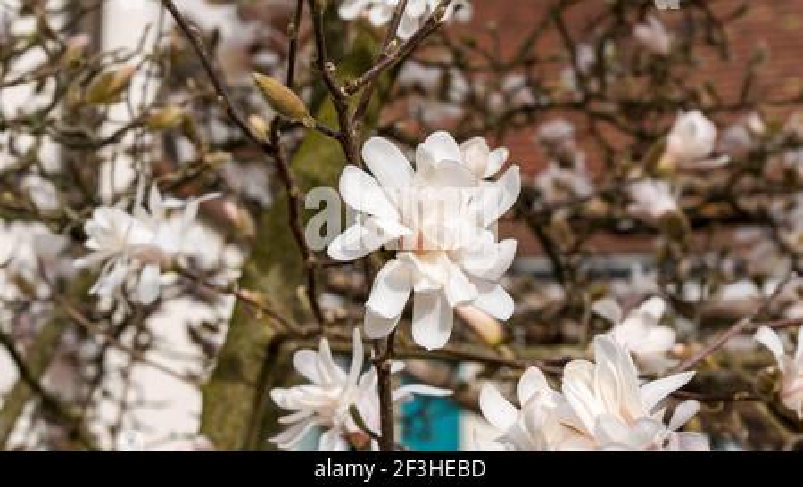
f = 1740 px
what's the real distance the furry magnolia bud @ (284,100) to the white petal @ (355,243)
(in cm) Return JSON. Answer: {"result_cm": 8.9}
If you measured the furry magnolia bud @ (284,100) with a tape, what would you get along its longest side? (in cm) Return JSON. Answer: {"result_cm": 3.8}
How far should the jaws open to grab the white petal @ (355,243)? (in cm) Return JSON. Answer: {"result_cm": 1.6}
